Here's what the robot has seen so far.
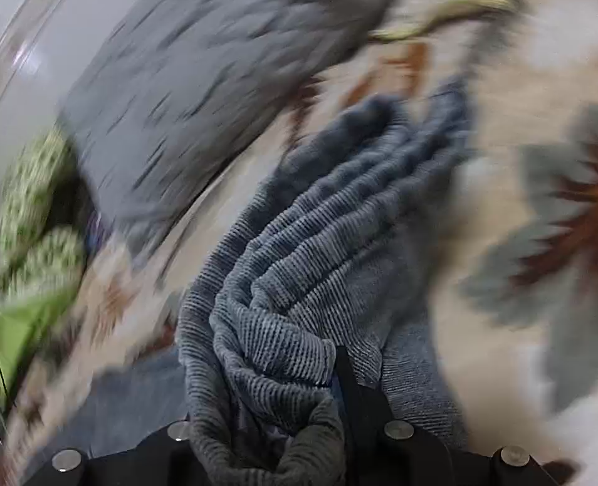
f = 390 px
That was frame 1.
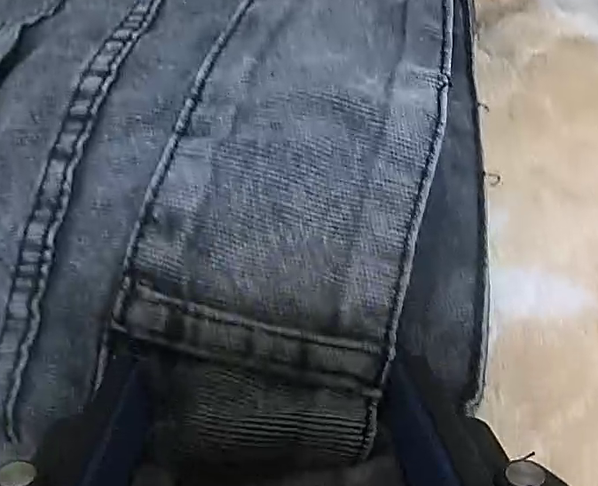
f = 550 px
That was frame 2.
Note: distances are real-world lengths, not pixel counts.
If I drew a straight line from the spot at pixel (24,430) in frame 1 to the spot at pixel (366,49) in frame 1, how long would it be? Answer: Close to 0.837 meters.
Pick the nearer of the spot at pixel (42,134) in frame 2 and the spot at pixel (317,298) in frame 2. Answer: The spot at pixel (317,298) in frame 2 sits closer.
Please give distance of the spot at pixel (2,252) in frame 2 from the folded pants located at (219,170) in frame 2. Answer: It's about 0.065 meters.
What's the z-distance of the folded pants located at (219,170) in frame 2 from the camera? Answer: Close to 0.133 meters.
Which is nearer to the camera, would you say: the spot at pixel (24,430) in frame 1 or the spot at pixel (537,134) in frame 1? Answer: That would be the spot at pixel (537,134) in frame 1.
